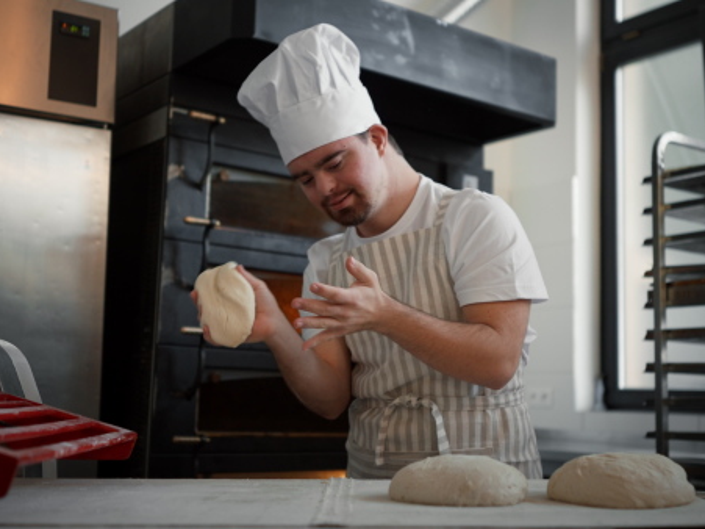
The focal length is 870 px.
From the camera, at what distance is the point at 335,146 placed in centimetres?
166

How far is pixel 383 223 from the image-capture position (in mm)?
1783

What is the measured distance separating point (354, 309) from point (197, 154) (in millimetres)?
1123

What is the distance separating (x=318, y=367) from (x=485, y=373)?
14.8 inches

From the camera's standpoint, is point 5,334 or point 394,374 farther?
point 5,334

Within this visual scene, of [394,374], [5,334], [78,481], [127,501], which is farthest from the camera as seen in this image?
[5,334]

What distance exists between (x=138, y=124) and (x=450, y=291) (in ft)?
3.92

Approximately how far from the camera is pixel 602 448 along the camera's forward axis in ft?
11.0

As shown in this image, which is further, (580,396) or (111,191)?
(580,396)

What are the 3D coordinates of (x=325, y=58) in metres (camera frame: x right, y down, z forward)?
(-0.05, -0.41, 1.73)

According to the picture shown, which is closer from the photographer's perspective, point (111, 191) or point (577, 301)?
point (111, 191)

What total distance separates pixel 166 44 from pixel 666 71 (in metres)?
2.40

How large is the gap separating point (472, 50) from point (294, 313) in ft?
3.07

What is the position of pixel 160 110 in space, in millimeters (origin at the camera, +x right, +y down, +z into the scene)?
(-521, -417, 2354)

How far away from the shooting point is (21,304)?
6.79 feet

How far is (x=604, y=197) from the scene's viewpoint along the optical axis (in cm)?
387

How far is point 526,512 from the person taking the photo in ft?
3.37

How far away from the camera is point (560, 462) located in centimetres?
307

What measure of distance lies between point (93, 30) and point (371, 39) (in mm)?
717

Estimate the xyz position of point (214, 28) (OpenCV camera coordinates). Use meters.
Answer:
(-0.34, -0.59, 2.17)

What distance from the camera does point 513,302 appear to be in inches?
61.2

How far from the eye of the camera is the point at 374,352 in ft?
5.66

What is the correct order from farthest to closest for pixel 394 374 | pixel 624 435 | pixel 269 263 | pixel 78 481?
pixel 624 435 → pixel 269 263 → pixel 394 374 → pixel 78 481
